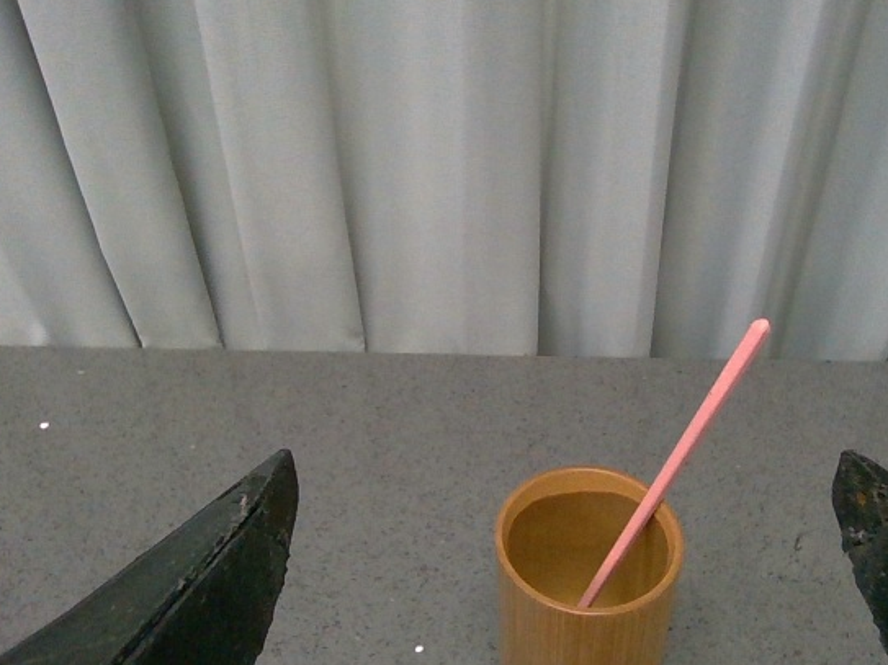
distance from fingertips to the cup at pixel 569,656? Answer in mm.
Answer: Distance is 209 mm.
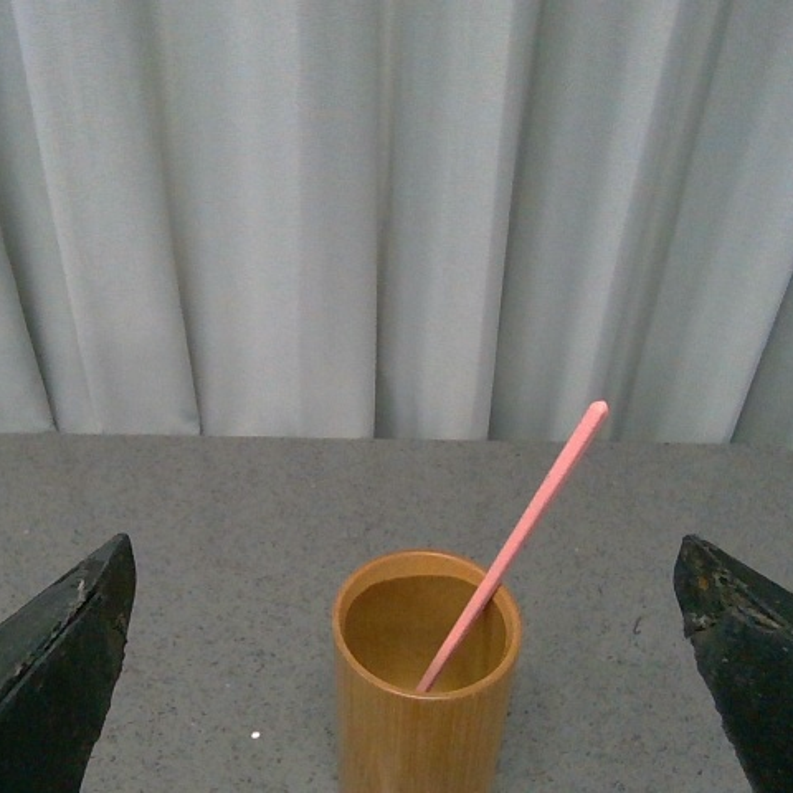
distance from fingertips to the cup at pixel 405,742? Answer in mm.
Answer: Distance is 210 mm.
